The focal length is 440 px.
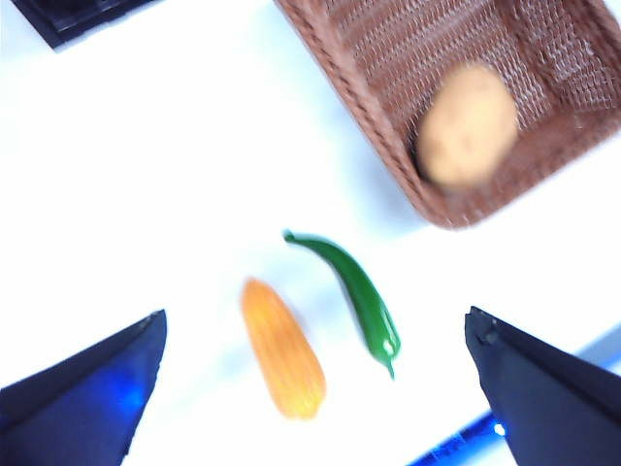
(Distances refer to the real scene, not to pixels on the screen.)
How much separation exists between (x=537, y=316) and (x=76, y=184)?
48.6cm

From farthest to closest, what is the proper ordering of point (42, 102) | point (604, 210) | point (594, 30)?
point (42, 102) → point (604, 210) → point (594, 30)

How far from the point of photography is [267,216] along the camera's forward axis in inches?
17.79

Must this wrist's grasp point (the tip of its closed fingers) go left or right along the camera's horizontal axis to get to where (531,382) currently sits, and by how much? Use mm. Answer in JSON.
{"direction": "right", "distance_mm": 43}

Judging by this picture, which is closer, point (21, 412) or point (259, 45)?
point (21, 412)

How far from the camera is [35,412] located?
71 millimetres

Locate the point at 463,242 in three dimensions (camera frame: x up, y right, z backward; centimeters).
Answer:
(-0.8, 14.3, -43.5)

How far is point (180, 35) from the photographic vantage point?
52.5 cm

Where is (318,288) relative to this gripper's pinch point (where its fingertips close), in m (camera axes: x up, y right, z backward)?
(-0.027, 0.001, -0.295)

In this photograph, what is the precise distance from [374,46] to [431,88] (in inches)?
2.86

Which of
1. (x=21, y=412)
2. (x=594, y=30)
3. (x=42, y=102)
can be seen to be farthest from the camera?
(x=42, y=102)

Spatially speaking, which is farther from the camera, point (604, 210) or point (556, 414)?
point (604, 210)

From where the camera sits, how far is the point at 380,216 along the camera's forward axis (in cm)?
44.3

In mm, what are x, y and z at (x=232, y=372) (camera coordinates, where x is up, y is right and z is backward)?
(-129, -79, -410)

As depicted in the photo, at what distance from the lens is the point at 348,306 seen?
42.1cm

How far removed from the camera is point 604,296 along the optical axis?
421 mm

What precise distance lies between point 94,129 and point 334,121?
10.50 inches

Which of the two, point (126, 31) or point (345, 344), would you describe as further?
point (126, 31)

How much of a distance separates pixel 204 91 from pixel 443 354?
0.378 metres

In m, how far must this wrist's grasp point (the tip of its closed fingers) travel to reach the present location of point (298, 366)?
0.248

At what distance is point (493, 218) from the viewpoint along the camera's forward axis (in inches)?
17.38

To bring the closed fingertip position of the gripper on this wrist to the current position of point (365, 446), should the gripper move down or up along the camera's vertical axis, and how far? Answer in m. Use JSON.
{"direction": "down", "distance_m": 0.161}

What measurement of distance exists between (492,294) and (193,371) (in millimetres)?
291

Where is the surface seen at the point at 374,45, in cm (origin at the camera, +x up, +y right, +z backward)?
(19.1, 5.7, -44.8)

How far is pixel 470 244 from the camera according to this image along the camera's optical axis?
434 millimetres

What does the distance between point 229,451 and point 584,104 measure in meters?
0.454

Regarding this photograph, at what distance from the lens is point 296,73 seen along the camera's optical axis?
0.500m
